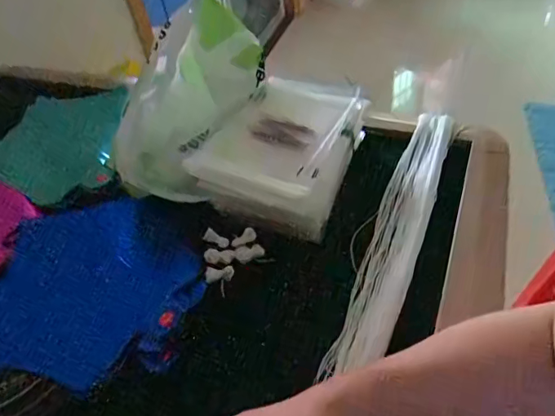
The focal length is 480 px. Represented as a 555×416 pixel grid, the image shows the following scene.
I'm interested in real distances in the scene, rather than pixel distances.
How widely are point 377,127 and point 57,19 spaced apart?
1.30m

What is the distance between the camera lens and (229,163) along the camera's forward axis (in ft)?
1.73

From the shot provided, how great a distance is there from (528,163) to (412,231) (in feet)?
3.24

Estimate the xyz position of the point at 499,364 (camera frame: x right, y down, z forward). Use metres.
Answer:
(0.169, 0.119, 0.361)

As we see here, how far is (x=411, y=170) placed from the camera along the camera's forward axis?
609mm

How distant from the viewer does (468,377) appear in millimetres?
362

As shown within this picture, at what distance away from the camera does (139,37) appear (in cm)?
156.3

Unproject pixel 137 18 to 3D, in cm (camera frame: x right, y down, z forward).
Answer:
(-44.3, -60.0, 150.3)

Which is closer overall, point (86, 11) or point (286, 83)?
point (286, 83)

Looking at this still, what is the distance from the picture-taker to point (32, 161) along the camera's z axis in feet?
2.18

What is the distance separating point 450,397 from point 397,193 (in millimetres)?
276

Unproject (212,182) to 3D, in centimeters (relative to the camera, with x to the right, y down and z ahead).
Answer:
(-7.2, -2.9, 52.9)

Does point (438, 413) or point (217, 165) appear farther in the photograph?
point (217, 165)

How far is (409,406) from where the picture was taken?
35.7cm

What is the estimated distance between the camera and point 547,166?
772mm

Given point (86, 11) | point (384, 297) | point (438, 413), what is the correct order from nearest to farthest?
1. point (438, 413)
2. point (384, 297)
3. point (86, 11)

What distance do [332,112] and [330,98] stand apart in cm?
1.8

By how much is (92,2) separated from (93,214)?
114.4 centimetres

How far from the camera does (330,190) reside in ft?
1.73

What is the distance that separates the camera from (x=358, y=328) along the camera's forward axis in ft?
1.48

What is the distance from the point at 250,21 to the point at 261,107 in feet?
6.83

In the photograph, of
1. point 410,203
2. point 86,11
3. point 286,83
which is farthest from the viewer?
point 86,11

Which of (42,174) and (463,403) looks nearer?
(463,403)
